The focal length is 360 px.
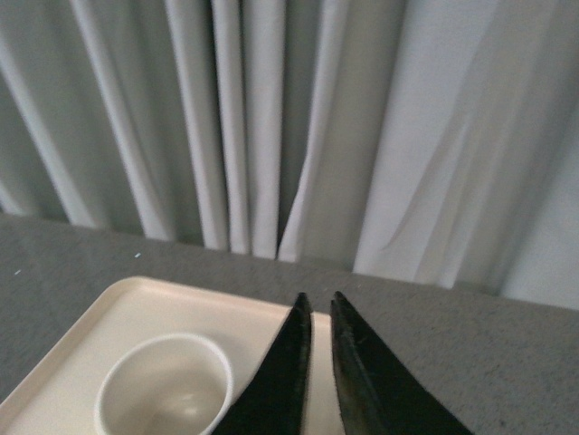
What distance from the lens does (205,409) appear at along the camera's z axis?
0.330m

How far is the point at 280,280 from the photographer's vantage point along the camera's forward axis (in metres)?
0.475

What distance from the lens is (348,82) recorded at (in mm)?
347

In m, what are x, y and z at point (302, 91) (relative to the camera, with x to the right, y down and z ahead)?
(0.013, -0.135, 0.375)

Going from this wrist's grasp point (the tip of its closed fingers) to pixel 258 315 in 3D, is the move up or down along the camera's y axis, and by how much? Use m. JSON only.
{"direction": "down", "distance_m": 0.088}

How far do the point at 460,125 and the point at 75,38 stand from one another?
43.9 centimetres

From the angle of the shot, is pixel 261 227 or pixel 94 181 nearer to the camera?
pixel 261 227

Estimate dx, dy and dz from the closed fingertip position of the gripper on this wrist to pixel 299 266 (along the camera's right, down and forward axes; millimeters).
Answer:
(6, 40, 397)

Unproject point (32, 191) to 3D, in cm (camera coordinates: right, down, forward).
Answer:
(-42.7, -5.0, 59.1)

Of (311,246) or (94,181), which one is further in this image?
(94,181)

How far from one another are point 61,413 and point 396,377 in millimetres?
374

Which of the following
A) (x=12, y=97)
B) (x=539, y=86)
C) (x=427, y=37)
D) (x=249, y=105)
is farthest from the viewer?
(x=12, y=97)

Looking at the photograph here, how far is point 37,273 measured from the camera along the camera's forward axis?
48.9cm

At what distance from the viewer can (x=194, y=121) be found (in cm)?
41.2

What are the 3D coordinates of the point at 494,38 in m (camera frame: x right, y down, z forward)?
(0.157, -0.140, 0.274)

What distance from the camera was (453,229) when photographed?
40.9cm

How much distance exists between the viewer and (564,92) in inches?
12.85

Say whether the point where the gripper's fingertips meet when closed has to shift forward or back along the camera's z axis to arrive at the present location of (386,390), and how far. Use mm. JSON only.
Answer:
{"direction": "back", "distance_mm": 36}

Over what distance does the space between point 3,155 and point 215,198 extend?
0.354 meters

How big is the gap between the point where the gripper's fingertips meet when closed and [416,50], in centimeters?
27.4

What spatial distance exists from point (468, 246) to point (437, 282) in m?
0.068

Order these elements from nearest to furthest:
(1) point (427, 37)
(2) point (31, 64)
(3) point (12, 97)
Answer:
1. (1) point (427, 37)
2. (2) point (31, 64)
3. (3) point (12, 97)

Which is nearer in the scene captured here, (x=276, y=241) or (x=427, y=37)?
(x=427, y=37)

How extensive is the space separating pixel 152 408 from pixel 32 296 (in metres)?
0.256

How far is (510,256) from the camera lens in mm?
434

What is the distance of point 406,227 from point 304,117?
16.6cm

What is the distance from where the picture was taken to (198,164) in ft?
1.460
